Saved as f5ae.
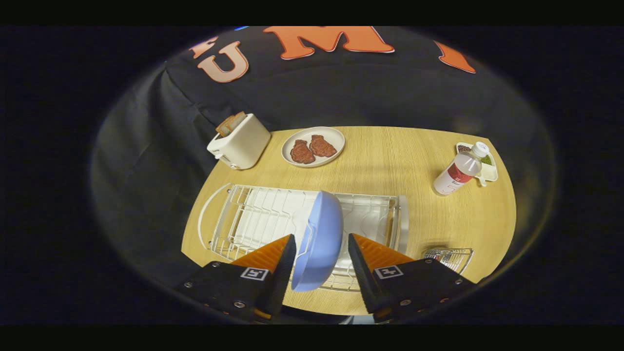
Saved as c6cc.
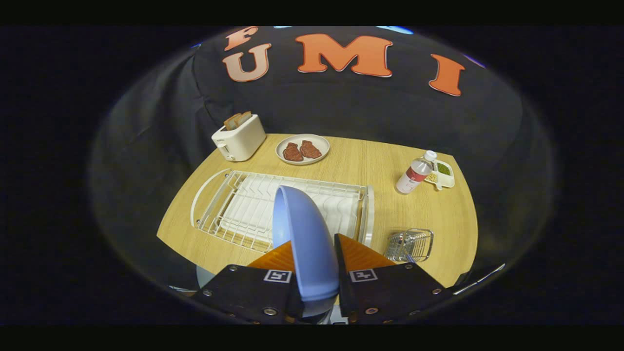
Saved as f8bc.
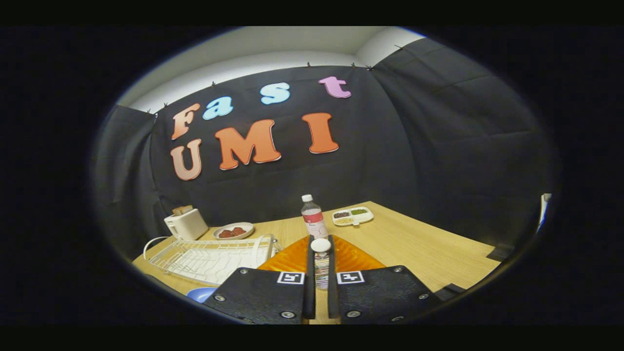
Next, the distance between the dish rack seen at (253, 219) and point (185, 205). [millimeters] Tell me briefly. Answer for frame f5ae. Approximately 718 mm.
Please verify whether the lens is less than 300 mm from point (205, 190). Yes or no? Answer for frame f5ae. no
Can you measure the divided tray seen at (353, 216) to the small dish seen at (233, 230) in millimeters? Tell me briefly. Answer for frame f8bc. Best guess: 495 mm.
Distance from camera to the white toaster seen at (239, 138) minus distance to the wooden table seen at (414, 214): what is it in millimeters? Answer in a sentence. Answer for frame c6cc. The white toaster seen at (239, 138) is farther by 80 mm.
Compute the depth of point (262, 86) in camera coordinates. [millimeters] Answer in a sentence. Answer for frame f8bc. It's roughly 798 mm from the lens.
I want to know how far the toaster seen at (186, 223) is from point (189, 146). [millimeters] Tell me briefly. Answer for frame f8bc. ~596 mm
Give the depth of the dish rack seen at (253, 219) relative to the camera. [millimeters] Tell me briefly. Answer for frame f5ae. Close to 398 mm.
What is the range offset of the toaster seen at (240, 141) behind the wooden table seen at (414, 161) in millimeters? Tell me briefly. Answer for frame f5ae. Close to 63 mm.
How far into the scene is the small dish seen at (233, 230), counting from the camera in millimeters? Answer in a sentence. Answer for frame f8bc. Its depth is about 583 mm.
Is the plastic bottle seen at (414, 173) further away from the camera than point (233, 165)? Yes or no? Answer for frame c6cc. no
